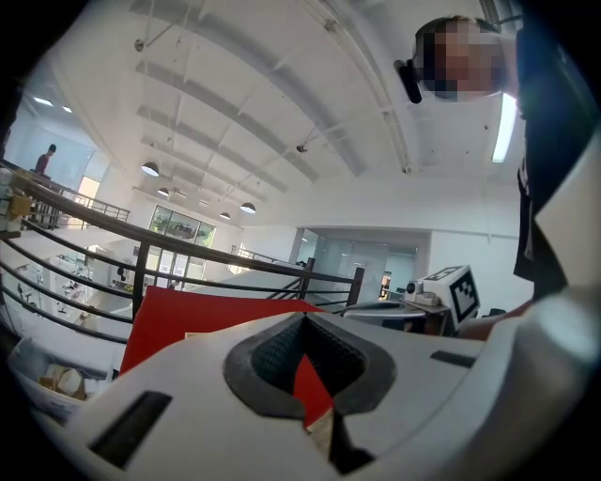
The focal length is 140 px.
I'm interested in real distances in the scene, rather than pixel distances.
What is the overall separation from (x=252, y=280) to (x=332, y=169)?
353.4 centimetres

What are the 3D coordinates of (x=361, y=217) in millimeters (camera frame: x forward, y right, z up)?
(3065, 1304, 536)

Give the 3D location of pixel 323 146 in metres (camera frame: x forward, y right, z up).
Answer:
(2.744, 0.432, 2.083)

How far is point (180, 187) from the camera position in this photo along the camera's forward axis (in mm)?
5164

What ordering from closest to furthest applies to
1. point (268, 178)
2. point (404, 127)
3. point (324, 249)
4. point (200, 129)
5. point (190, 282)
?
1. point (190, 282)
2. point (404, 127)
3. point (200, 129)
4. point (268, 178)
5. point (324, 249)

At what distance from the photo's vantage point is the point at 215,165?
4.45 meters

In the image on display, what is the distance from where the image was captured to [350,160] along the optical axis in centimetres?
304.5

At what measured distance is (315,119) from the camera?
2174mm

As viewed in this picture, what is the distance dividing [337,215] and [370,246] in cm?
202.7

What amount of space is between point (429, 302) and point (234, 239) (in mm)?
7772

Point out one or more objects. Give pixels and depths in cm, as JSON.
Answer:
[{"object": "red table", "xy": [187, 320], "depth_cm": 43.8}]

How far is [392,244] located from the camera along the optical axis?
4.03m

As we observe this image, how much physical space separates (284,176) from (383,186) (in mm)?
3237

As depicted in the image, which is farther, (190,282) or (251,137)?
(251,137)

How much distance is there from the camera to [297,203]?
15.722 ft

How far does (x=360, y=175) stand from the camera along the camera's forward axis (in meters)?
3.36

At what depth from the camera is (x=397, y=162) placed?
2608 mm
